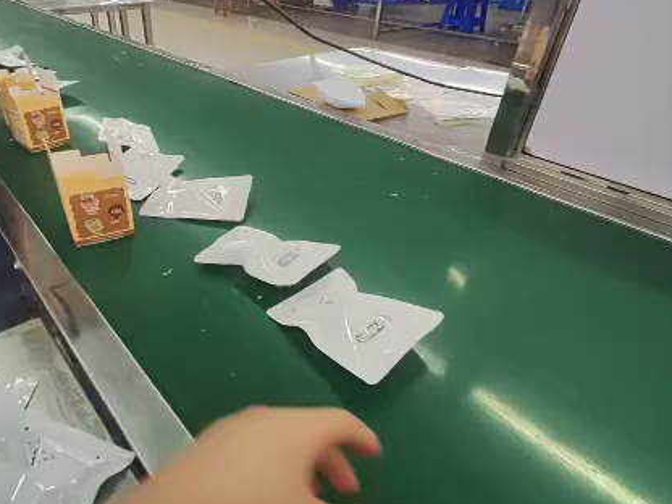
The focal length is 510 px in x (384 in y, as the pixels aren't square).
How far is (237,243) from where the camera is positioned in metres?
0.605

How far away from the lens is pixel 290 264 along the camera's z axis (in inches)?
22.83

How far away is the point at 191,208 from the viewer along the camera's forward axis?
26.57 inches

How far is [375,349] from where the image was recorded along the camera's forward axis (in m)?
0.505

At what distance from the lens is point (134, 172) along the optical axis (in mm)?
738

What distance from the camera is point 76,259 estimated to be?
0.605m

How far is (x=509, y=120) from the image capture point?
82.2cm

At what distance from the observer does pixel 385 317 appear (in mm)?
533

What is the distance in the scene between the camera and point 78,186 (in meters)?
0.549
